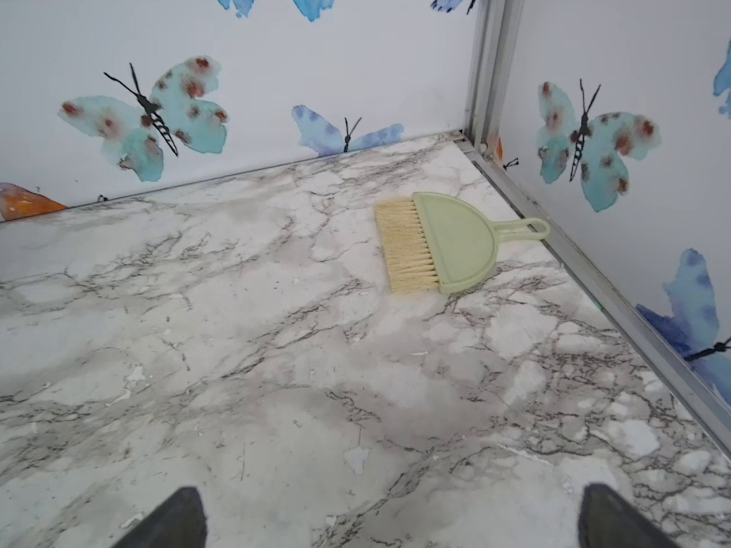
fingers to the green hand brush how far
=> roughly 27.2 cm
